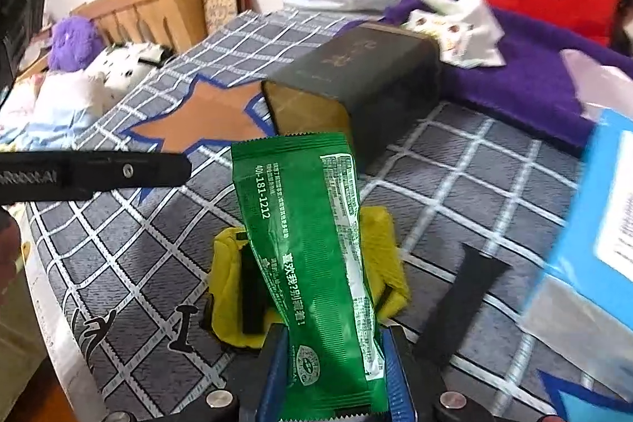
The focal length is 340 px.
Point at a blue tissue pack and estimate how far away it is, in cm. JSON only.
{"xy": [612, 301], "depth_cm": 10.3}
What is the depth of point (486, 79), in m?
0.225
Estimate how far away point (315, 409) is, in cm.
11.2
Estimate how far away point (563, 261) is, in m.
0.117
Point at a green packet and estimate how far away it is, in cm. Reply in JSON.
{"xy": [296, 183], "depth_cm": 13.6}
